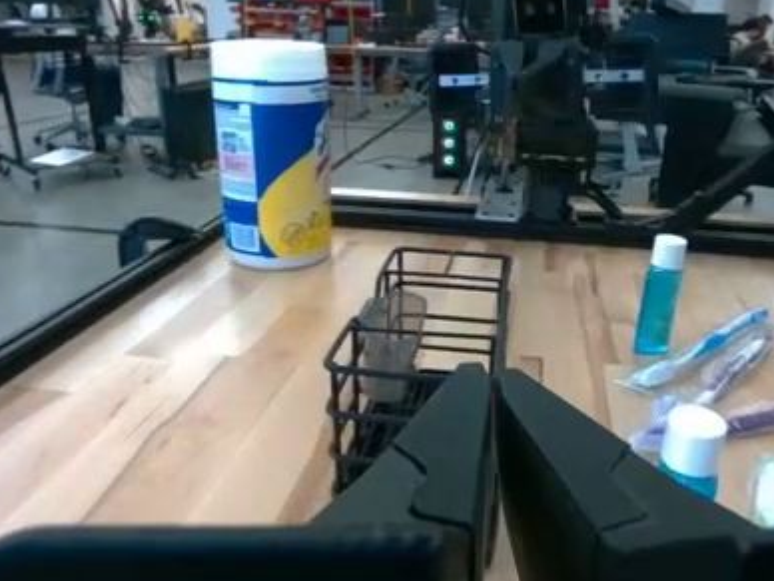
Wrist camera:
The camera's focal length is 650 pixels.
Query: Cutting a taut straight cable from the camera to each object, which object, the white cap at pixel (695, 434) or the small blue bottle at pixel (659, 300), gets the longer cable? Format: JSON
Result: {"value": "the small blue bottle"}
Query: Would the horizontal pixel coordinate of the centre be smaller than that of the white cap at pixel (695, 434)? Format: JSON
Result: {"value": "yes"}
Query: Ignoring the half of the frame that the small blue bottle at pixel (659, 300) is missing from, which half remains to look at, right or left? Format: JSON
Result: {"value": "right"}
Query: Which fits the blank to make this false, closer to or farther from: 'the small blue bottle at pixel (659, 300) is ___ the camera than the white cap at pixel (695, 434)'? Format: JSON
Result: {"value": "closer to"}
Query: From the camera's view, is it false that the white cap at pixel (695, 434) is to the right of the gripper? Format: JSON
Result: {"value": "no"}
